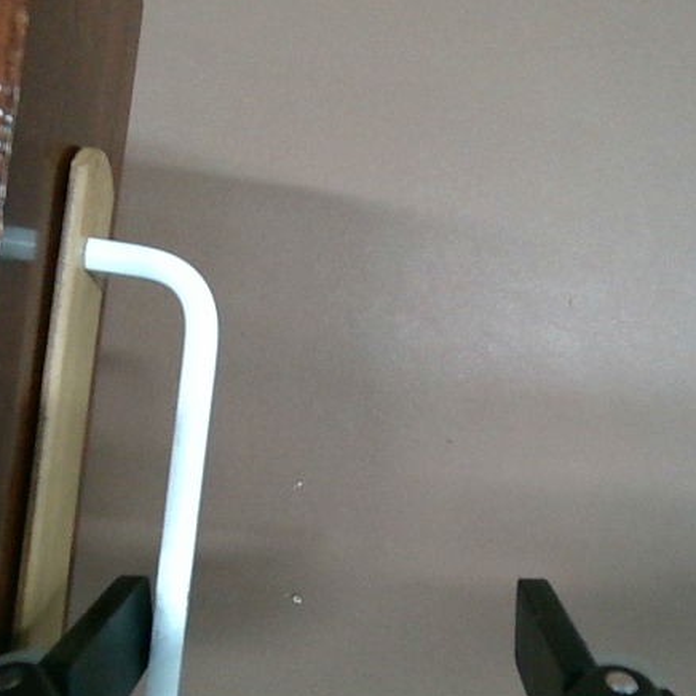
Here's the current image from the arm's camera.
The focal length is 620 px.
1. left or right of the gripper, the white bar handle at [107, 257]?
Going by the photo, left.
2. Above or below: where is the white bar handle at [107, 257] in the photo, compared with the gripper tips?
The white bar handle at [107, 257] appears above the gripper tips in the photo.
